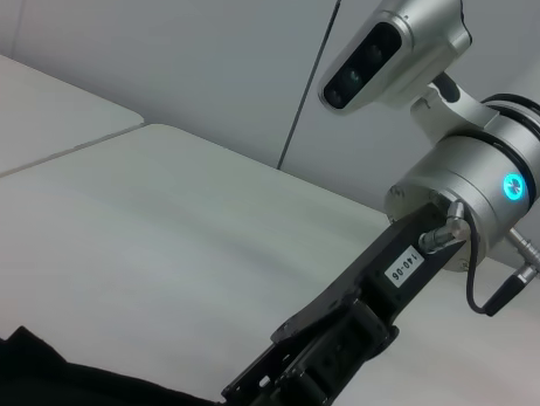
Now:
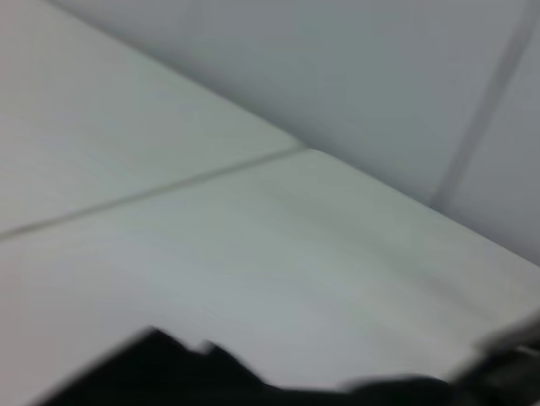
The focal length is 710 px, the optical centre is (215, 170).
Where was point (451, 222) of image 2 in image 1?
[281, 174]
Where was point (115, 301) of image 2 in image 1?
out of view
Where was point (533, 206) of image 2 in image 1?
[351, 149]
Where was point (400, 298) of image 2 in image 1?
[230, 251]
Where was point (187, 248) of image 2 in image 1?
[5, 233]
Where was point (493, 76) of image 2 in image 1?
[301, 30]
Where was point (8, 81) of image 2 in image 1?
out of view
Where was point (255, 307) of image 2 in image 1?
[79, 280]
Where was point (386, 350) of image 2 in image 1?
[215, 301]
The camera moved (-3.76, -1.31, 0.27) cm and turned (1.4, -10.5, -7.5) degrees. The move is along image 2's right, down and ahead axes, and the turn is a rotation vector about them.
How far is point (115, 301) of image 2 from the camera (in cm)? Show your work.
In image 1: out of view, so can't triangulate
Estimated depth ≈ 41.4 cm
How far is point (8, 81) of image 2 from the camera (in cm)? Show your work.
In image 1: out of view, so can't triangulate
Estimated depth ≈ 65.8 cm
